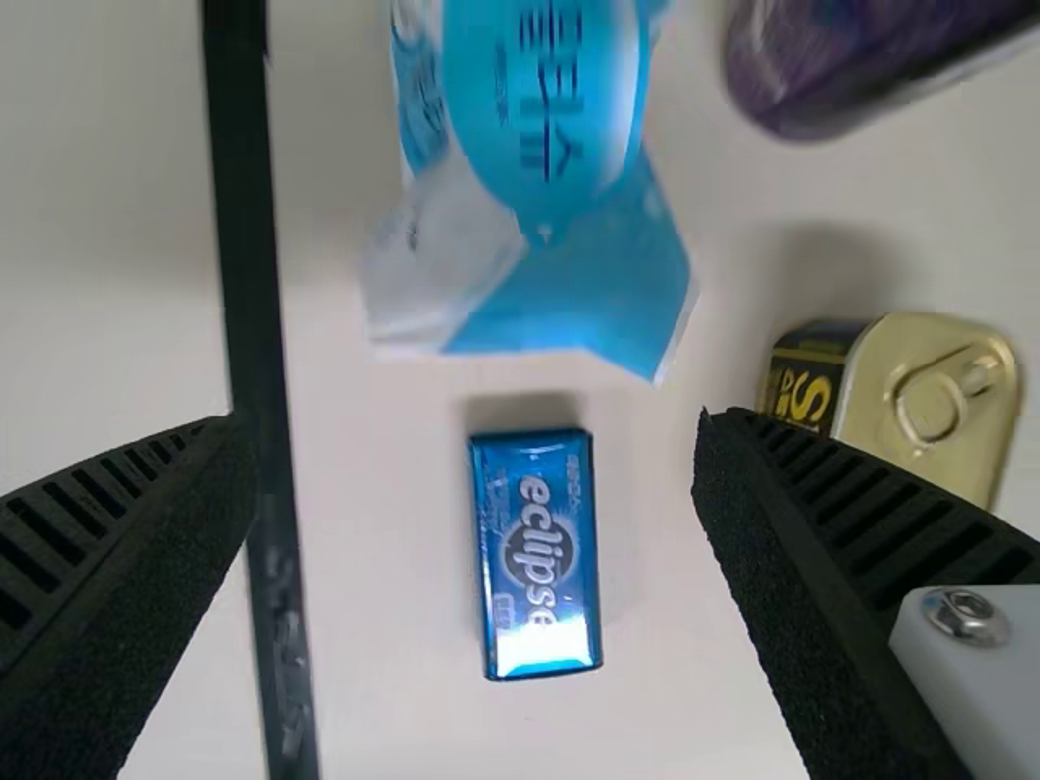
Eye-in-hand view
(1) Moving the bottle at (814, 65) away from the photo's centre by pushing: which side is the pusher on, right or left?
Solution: left
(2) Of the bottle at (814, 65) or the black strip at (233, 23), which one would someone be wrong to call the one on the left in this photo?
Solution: the bottle
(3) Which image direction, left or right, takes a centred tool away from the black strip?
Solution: right
